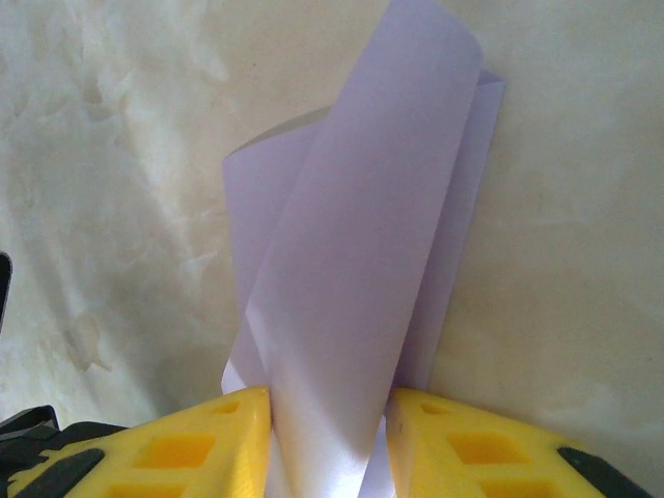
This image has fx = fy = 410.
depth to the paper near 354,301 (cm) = 8.5
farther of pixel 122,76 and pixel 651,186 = pixel 122,76
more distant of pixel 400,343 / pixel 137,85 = pixel 137,85
